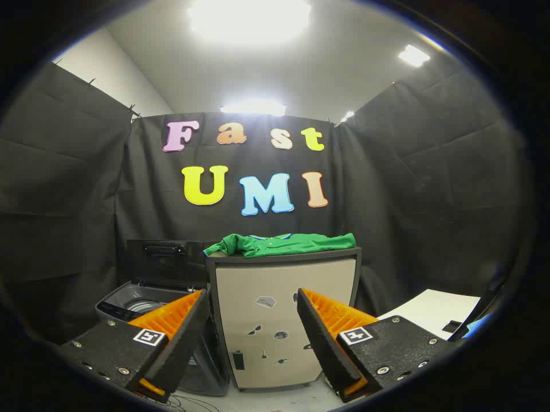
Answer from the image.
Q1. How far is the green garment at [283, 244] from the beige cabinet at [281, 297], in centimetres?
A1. 14.5

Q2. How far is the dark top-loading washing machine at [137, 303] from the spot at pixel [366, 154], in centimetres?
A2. 163.0

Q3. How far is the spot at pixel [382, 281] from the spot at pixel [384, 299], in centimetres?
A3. 13.7

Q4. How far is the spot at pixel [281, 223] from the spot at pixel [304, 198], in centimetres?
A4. 25.8

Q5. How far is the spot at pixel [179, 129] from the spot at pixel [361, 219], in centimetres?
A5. 155.6

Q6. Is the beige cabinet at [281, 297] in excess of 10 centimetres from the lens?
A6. Yes

